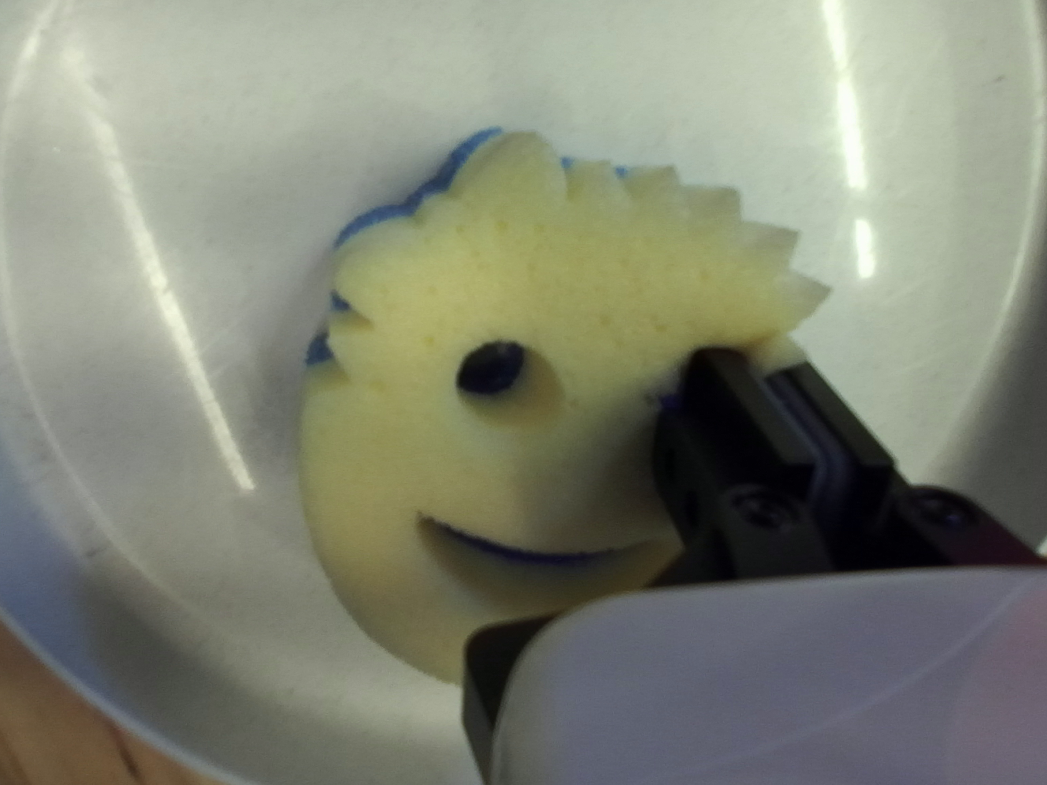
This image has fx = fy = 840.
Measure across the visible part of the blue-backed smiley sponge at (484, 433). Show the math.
Real size ≈ 10.1 cm
Opposite edges: (367, 633), (641, 168)
Size in pixels = √((641 - 367)² + (633 - 168)²) = 540 px
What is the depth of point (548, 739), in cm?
6.8
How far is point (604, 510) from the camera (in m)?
0.158
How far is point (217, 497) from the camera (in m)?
0.187
